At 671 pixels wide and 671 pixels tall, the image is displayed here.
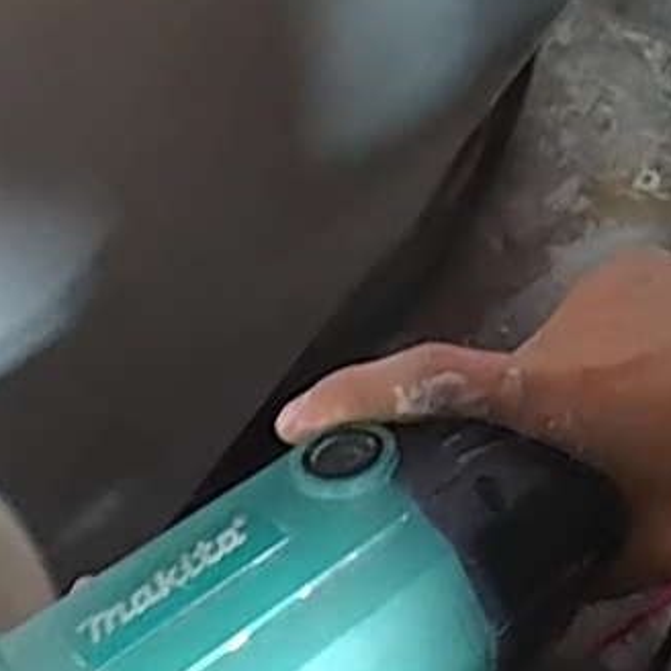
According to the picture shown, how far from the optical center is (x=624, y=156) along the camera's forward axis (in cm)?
126.9

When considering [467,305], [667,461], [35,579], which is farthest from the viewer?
[467,305]

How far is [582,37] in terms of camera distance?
4.512ft

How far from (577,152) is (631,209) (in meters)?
0.087

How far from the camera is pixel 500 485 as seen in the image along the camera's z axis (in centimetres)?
30.5

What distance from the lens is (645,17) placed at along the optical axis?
4.559 ft

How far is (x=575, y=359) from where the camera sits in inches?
12.27

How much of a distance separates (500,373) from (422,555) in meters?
0.053

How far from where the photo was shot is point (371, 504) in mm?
295

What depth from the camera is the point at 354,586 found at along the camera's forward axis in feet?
0.918

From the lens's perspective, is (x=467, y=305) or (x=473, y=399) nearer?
(x=473, y=399)

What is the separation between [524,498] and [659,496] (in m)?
0.041

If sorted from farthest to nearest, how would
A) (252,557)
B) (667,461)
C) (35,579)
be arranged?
(35,579) → (667,461) → (252,557)

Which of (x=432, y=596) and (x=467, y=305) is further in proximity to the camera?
(x=467, y=305)

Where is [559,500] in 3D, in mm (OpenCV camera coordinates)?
(59, 43, 309)

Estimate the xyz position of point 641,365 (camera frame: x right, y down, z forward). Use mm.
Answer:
(81, 8, 308)

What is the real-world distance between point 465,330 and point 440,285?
2.03 inches

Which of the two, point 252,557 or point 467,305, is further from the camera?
point 467,305

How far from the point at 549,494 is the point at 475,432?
2.5 centimetres

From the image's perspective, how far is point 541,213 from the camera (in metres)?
1.219

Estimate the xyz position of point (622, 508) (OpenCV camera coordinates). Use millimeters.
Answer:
(78, 47, 317)

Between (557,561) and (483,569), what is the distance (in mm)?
25

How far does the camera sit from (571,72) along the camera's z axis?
1.341m
